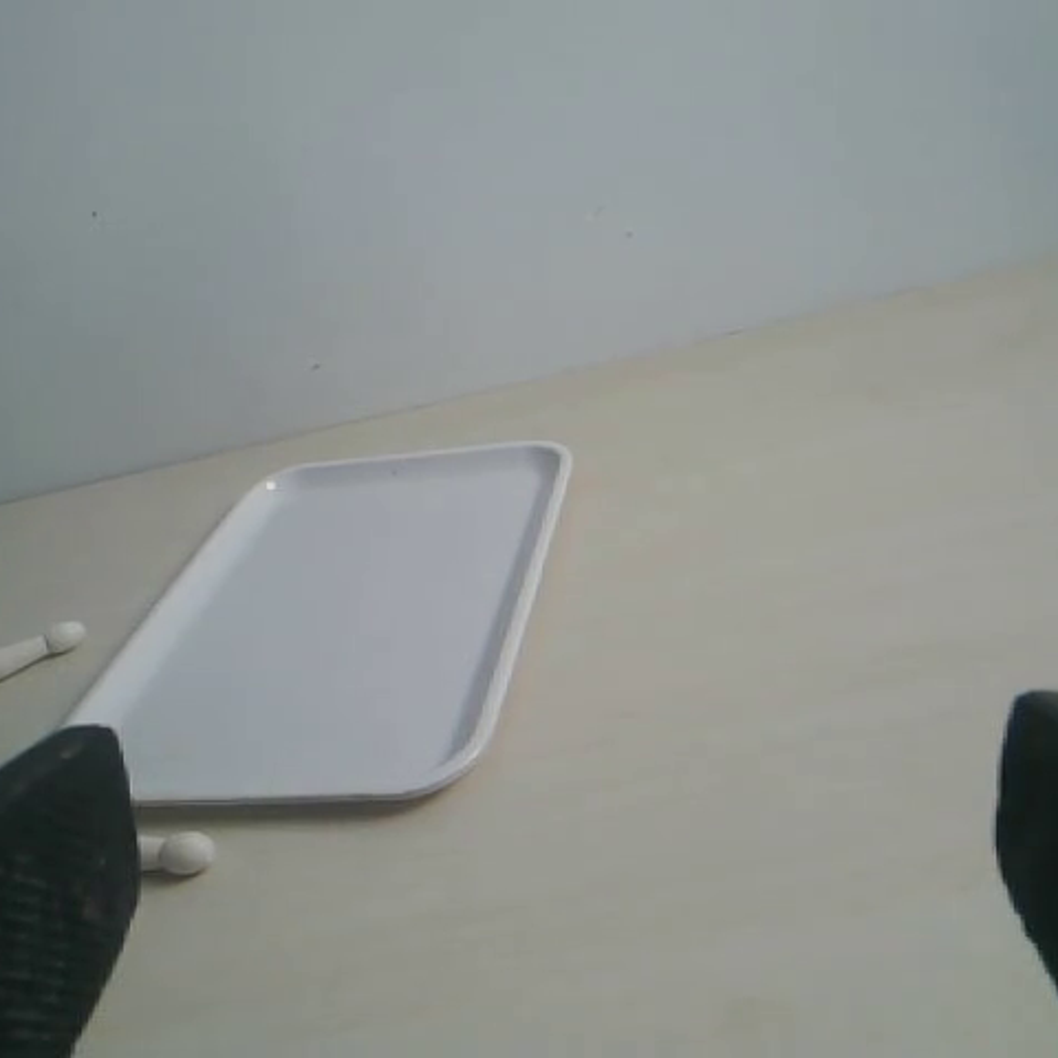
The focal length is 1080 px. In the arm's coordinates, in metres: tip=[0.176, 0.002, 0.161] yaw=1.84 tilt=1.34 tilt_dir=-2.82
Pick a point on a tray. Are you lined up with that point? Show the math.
Tray: at (325, 660)
Where the gripper would land, going straight down: below the picture
Offset right in the picture ≈ -0.138 m
Offset up in the picture ≈ 0.281 m
Picture right, in the arm's axes = (cos(yaw), sin(yaw)) = (cos(1.84), sin(1.84)) = (-0.266, 0.964)
Picture up, in the arm's axes = (-sin(yaw), cos(yaw)) = (-0.964, -0.266)
Move = offset right * picture right + offset up * picture up = -0.138 * (-0.266, 0.964) + 0.281 * (-0.964, -0.266) = (-0.234, -0.208) m
Target = tip + move = (0.176, 0.002) + (-0.234, -0.208) = (-0.058, -0.206) m
Length of the move = sqrt((-0.234)^2 + (-0.208)^2) = 0.313 m
Lined up (within 0.02 m)? 0.313 >= 0.02, so no
